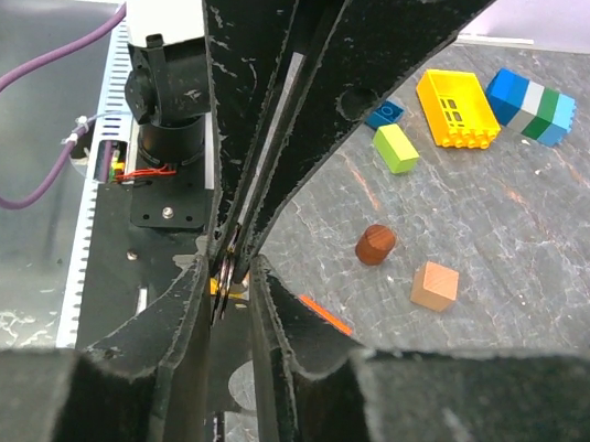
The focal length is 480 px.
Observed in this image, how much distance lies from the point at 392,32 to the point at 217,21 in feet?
0.109

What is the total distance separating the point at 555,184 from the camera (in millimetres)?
587

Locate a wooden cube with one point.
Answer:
[435, 286]

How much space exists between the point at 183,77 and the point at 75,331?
22.1 centimetres

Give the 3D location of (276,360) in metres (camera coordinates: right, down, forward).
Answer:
(-0.003, 0.021, 0.073)

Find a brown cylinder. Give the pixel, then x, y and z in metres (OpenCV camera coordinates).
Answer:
(374, 244), at (0.070, 0.021, 0.446)

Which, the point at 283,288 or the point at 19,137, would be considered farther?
the point at 19,137

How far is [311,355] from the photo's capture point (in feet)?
0.246

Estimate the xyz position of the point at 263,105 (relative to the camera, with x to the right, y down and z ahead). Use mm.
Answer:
(-7, -26, 108)

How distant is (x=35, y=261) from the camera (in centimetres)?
39.0

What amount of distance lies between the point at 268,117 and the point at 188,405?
65 millimetres

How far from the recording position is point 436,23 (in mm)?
83

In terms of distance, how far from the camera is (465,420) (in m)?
0.033

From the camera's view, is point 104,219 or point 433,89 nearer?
point 104,219

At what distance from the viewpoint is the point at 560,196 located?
0.577m

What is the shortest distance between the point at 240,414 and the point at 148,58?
282 millimetres

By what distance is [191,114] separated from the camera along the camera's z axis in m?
0.388

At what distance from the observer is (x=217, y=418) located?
363 mm

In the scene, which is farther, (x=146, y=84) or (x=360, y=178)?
(x=360, y=178)
